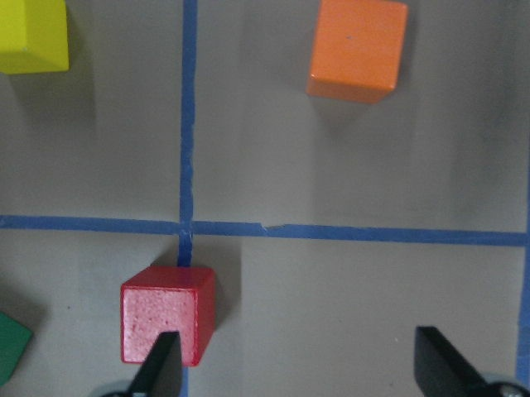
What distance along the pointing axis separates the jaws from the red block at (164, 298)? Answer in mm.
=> 71
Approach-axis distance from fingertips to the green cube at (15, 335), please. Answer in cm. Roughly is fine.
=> 11
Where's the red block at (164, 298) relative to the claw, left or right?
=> left
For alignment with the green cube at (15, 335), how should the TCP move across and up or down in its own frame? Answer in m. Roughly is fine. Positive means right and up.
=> (-0.19, -0.05)
